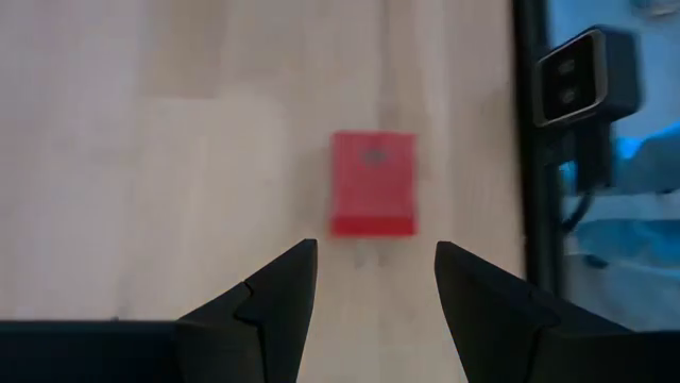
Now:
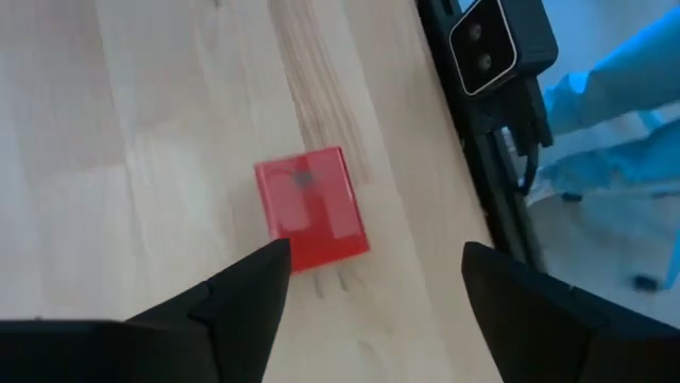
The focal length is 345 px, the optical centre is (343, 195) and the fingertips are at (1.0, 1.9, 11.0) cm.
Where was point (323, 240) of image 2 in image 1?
[377, 214]
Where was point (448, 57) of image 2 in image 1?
[531, 84]
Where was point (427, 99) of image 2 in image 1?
[500, 118]
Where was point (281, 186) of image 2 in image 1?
[352, 158]
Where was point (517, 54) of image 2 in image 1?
[605, 94]
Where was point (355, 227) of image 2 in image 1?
[407, 210]
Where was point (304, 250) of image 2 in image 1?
[357, 218]
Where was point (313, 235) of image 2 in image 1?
[370, 208]
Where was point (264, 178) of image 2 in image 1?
[339, 148]
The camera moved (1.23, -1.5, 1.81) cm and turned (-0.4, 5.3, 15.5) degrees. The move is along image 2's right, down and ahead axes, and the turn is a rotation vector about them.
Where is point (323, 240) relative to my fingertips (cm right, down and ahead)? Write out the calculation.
Match in image 1: (377, 214)
Lens distortion: small
Without the rotation = (377, 214) rotated by (0.4, -5.3, -15.5) degrees = (349, 206)
Disparity in y = 206 - 240 = -34 px
Pixels from centre = 206 - 195 = 11 px
Depth = (focal length * move down - pixels from centre * move ahead) / disparity = (345 * (-1.5) - 11 * 1.81) / (-34) = (-517.5 - 19.91) / (-34) = -537.41 / (-34) = 15.8 cm
Right of the camera = (x - centre x) * depth / focal length = (323 - 343) * 15.8 / 345 = -0.9 cm
Down from the camera = (y - centre y) * depth / focal length = (240 - 195) * 15.8 / 345 = 2.1 cm
From the fingertips = (right, down, depth) - fingertips = (-0.9, 2.1, 15.8) - (1.0, 1.9, 11.0) = (-1.9, 0.2, 4.8) cm
Between the fingers? no
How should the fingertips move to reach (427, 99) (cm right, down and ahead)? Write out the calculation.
Match in image 1: (500, 118)
Lens distortion: small
Without the rotation = (500, 118) rotated by (0.4, -5.3, -15.5) degrees = (438, 84)
Disparity in y = 84 - 99 = -15 px
Pixels from centre = 84 - 195 = -111 px
Depth = (focal length * move down - pixels from centre * move ahead) / disparity = (345 * (-1.5) - (-111) * 1.81) / (-15) = (-517.5 - (-200.91)) / (-15) = -316.59 / (-15) = 21.1 cm
Right of the camera = (x - centre x) * depth / focal length = (427 - 343) * 21.1 / 345 = 5.1 cm
Down from the camera = (y - centre y) * depth / focal length = (99 - 195) * 21.1 / 345 = -5.9 cm
From the fingertips = (right, down, depth) - fingertips = (5.1, -5.9, 21.1) - (1.0, 1.9, 11.0) = (4.1, -7.8, 10.1) cm
Between the fingers? no
